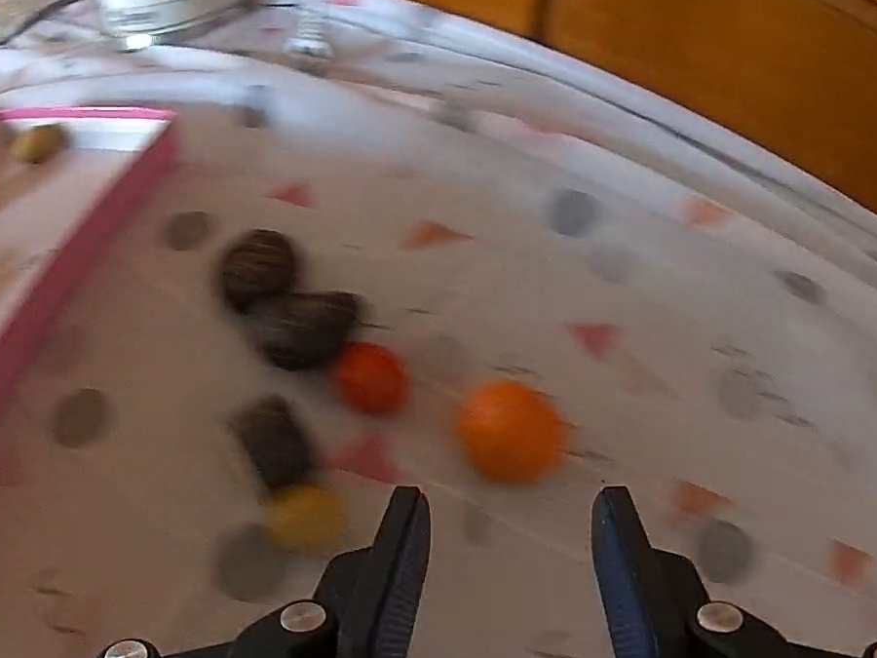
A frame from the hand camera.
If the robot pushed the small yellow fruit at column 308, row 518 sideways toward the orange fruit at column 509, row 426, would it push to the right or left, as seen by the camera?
right
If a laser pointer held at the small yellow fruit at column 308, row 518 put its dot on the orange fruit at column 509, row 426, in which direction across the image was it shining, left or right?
right
